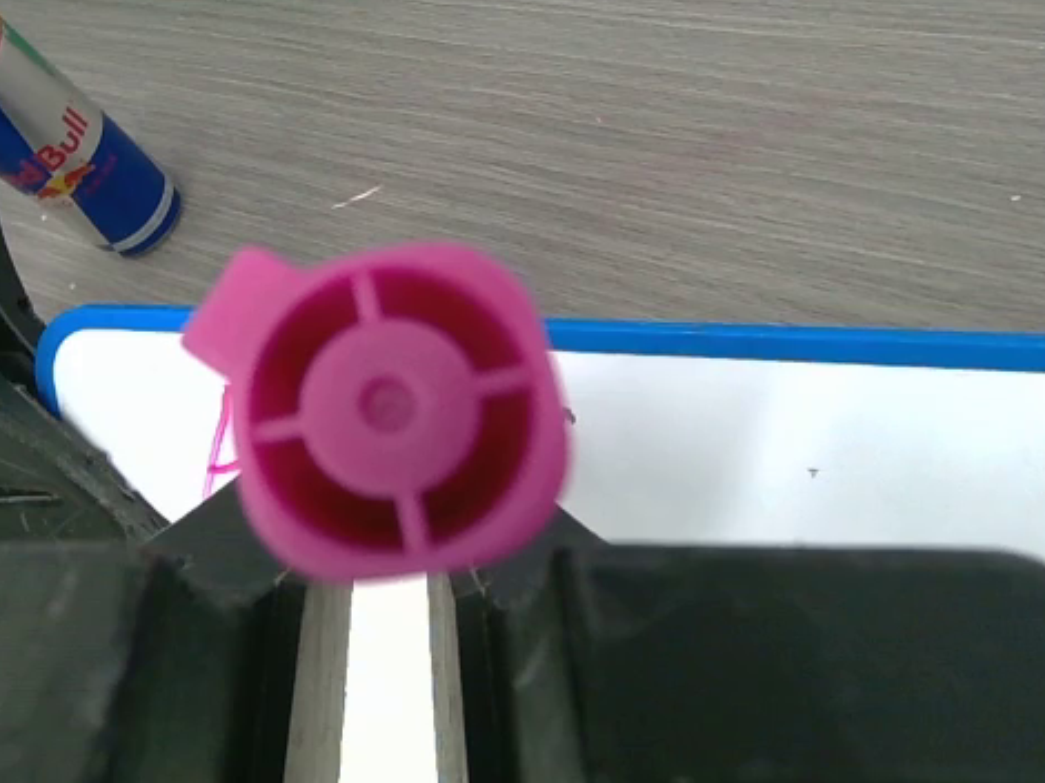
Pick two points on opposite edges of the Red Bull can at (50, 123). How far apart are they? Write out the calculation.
Physical size ~ 4.9 cm
Opposite edges: (6, 182), (77, 88)
Apparent size = sqrt((77 - 6)**2 + (182 - 88)**2) = 118 px
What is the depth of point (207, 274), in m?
0.41
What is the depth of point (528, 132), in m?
0.38
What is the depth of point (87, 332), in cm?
22.2
